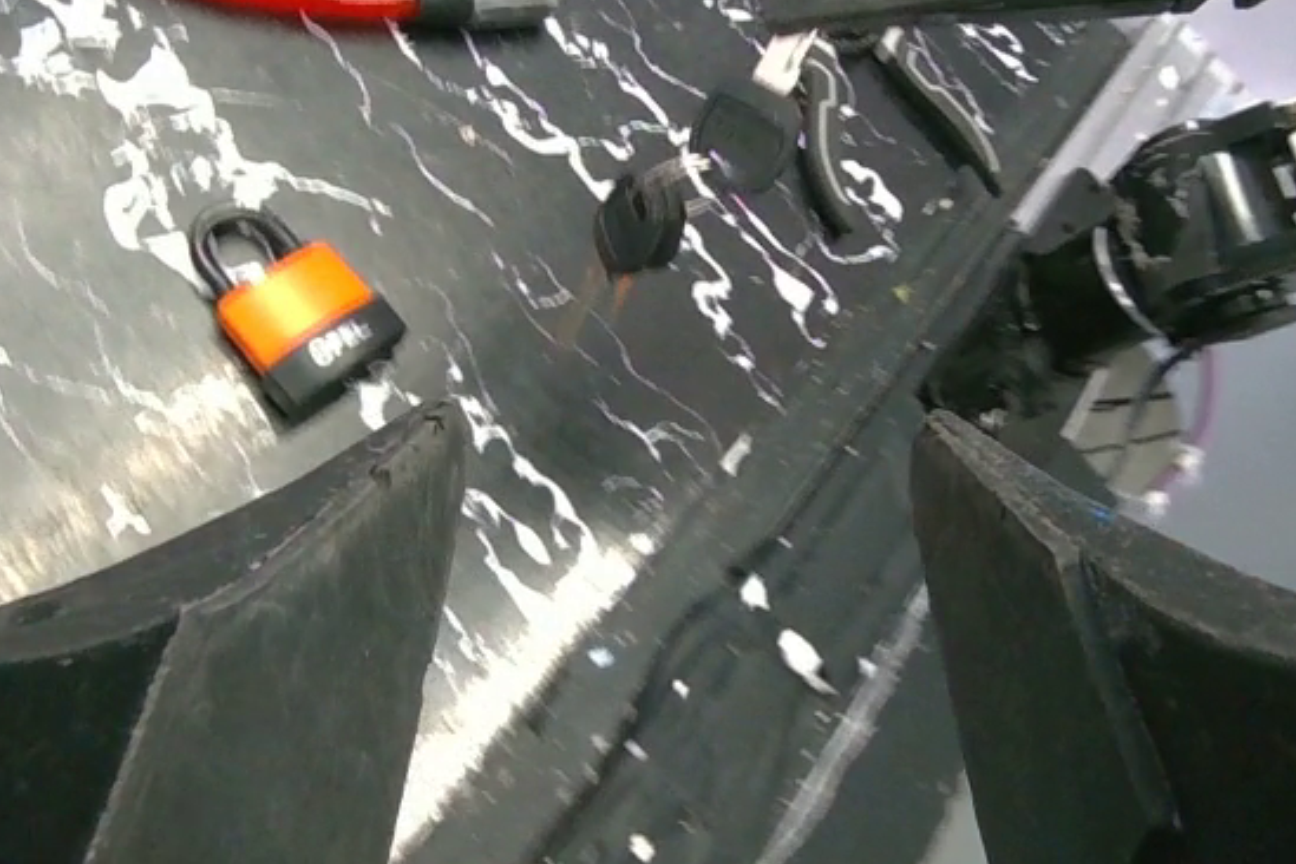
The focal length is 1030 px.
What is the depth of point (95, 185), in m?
0.331
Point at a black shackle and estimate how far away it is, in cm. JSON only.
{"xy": [227, 223], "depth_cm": 34.5}
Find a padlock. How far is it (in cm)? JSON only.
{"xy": [310, 324], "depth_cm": 32.3}
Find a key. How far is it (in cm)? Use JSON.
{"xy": [756, 105], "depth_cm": 21.4}
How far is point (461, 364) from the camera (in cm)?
36.6
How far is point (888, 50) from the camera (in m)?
0.524
